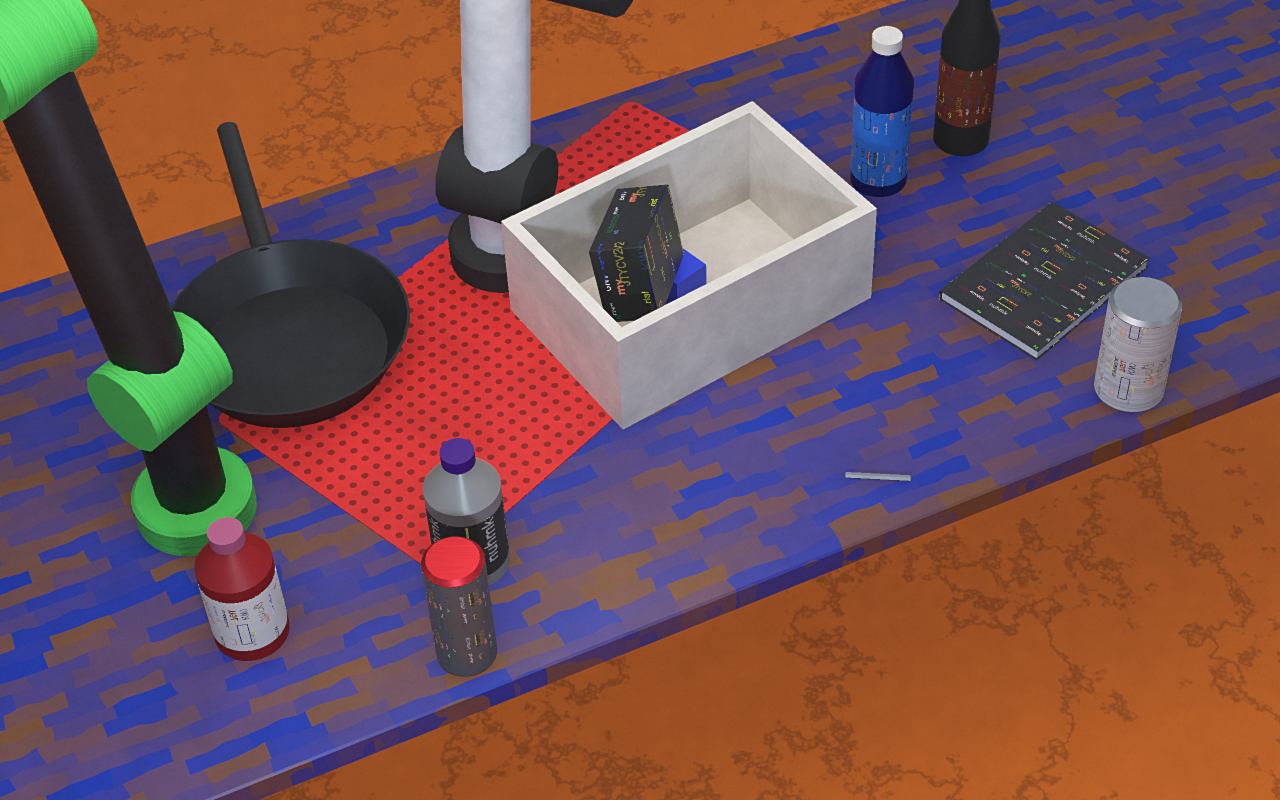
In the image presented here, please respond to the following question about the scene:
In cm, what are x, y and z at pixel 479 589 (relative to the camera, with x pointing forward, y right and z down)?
(180.1, -13.3, 15.7)

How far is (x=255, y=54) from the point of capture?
3.437m

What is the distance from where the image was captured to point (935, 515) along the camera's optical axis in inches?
78.34

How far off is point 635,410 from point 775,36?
1.502 meters

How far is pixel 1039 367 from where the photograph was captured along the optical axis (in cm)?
210.4

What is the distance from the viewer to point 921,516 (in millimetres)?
1984

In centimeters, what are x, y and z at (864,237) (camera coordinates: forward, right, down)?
(210.4, 21.7, -15.7)

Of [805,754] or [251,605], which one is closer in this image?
[251,605]

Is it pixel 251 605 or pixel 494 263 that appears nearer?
pixel 251 605

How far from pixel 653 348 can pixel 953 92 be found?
1.577 ft

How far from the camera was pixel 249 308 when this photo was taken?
218.7 centimetres

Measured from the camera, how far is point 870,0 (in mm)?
3480

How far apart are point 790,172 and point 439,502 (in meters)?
0.545

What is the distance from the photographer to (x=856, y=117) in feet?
7.288

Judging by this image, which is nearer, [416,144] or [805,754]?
[805,754]

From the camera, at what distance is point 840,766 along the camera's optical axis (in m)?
2.508

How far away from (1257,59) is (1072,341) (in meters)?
0.501
